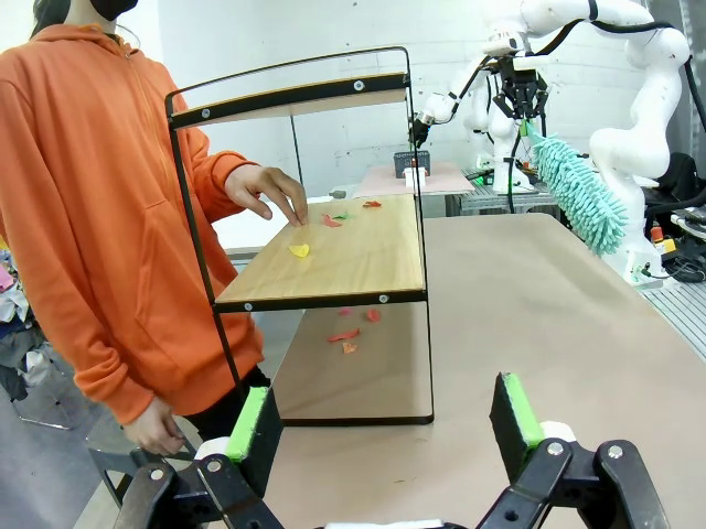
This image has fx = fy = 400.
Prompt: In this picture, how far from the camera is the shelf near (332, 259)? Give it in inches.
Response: Roughly 17.2 inches.

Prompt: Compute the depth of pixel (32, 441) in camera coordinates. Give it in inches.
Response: It's 55.0 inches away.

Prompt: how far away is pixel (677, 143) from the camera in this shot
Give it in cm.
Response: 259.3 centimeters, roughly.

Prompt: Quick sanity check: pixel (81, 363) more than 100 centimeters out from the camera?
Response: no

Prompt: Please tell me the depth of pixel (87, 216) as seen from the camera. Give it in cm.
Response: Pixel (87, 216) sits about 40.3 centimeters away.

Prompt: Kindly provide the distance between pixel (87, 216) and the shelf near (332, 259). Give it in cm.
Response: 30.3 centimeters or so.

